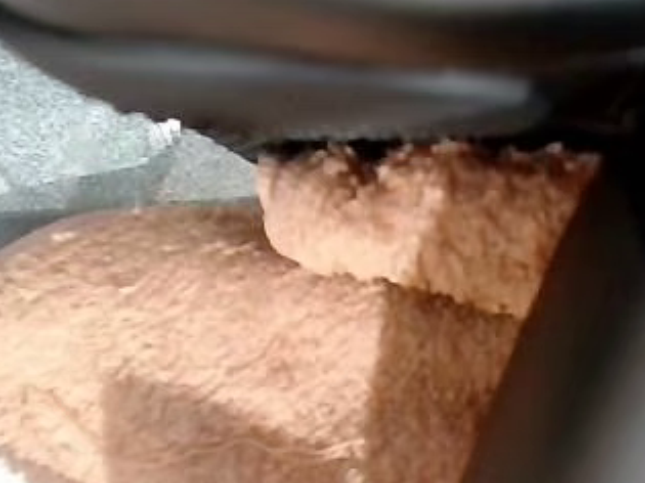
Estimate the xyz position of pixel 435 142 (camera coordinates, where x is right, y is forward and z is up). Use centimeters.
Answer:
(1.3, 7.2, 1.1)

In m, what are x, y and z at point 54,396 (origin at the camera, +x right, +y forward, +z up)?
(-0.039, 0.102, -0.024)

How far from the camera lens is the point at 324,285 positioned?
0.081m

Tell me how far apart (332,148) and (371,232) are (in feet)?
0.036

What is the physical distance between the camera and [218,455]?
86mm

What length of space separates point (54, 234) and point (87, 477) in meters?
0.039

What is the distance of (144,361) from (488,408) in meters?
0.050

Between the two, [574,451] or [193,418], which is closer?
[574,451]

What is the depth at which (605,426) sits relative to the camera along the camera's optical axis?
0.052 m

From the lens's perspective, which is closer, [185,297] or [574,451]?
[574,451]

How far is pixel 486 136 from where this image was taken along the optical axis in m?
0.070

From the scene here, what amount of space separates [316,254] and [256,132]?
16 mm

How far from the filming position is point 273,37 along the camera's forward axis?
58 millimetres

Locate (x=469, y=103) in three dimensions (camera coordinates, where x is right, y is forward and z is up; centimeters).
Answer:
(1.4, 6.1, 1.3)

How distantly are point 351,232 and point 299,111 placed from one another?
0.048 ft

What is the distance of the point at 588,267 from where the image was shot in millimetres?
57

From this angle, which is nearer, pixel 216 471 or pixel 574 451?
pixel 574 451

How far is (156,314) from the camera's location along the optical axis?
93 millimetres

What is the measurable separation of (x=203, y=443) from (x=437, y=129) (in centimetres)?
5.2

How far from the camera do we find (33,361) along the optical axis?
0.338 feet

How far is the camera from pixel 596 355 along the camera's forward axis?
0.053 meters
